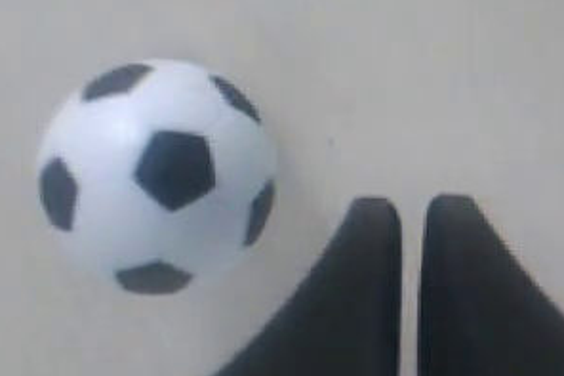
Q: Would you mind estimating how wide the soccer ball located at (157, 176) is? Round it.
A: 3 cm
Q: For this image, determine the depth of the soccer ball located at (157, 176). Round it.
A: 13 cm
